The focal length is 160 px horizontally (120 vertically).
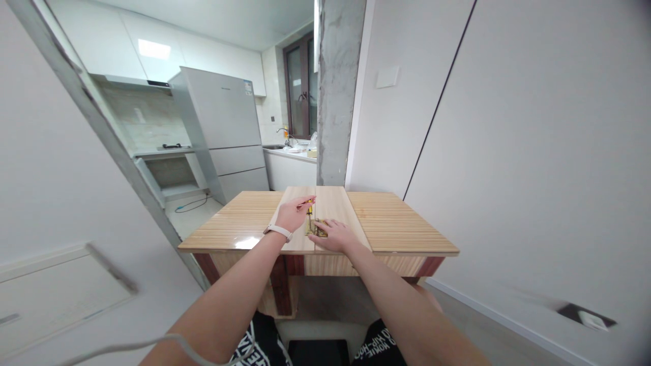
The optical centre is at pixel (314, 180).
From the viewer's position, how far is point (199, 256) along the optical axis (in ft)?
1.778

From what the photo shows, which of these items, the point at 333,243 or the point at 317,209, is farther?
the point at 317,209

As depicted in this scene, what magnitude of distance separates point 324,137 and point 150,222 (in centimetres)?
96.0

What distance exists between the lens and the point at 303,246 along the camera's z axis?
46.8 centimetres

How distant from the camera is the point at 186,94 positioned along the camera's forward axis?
120.1cm

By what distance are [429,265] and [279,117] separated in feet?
8.381

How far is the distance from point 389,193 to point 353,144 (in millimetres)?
449

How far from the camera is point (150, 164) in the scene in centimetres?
265.5

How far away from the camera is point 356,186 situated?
1.073m

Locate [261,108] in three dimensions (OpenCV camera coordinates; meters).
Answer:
(-0.843, -1.518, 2.526)

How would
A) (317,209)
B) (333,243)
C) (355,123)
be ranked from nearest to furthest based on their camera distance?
(333,243)
(317,209)
(355,123)

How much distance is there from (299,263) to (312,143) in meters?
1.423

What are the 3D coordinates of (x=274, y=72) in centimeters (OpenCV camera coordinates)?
(-52.3, -183.9, 203.8)

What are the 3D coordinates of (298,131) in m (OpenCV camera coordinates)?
(-0.239, -0.955, 2.325)

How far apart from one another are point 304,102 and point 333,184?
1569mm

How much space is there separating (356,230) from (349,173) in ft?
1.989

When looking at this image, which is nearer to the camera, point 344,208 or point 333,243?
point 333,243

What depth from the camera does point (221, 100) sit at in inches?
52.26

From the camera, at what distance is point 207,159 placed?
5.206ft

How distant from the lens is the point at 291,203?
40.8 centimetres

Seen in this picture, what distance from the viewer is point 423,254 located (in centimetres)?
49.9

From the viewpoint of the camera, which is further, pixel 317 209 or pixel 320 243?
pixel 317 209

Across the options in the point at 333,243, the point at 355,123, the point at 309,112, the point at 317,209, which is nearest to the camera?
the point at 333,243
